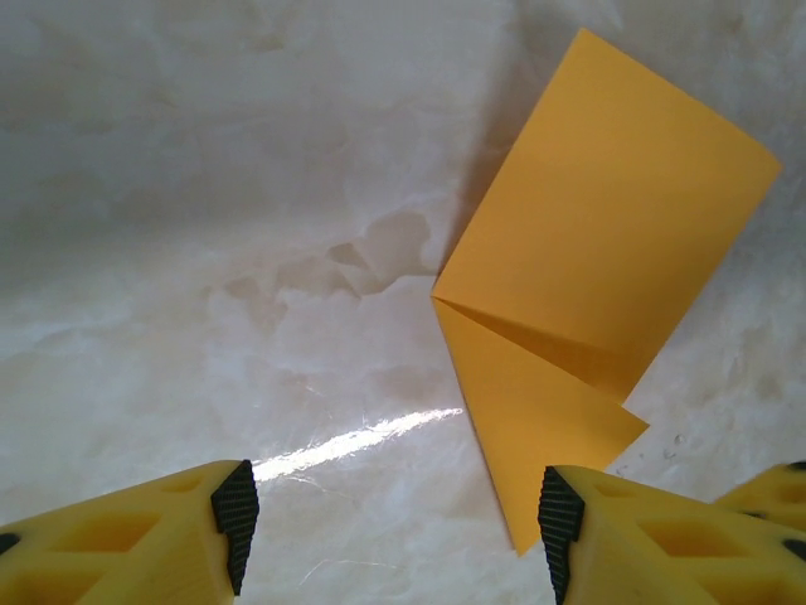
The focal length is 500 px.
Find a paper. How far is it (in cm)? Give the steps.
Position in the image: (625, 189)
Endpoints: (485, 453), (687, 96)
Size in the image = sqrt((687 - 485)^2 + (453 - 96)^2) = 410 px
Physical size: about 16.0 cm
Distance from the camera = focal length * physical size / size in the image = 500 * 16.0 / 410 = 19.5 cm
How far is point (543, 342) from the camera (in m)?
0.205
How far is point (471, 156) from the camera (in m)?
0.190
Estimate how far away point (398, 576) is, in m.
0.206
